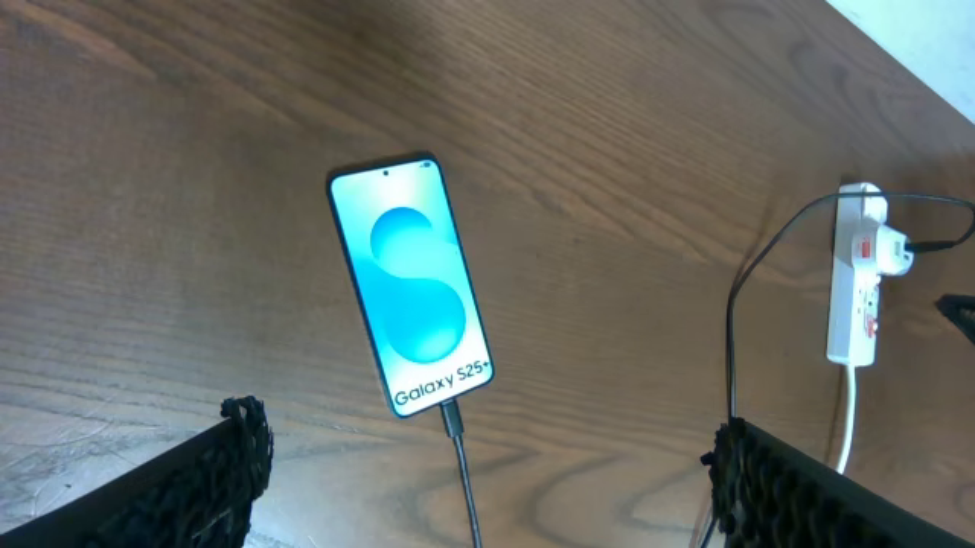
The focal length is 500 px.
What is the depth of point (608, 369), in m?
0.400
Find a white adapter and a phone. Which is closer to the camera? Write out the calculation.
White adapter: pixel (872, 256), depth ≈ 51.1 cm
Phone: pixel (387, 192), depth ≈ 30.9 cm
Comparison: 30.9 < 51.1
Closer to the camera: phone
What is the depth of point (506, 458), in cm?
35.4
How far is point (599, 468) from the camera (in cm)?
39.3
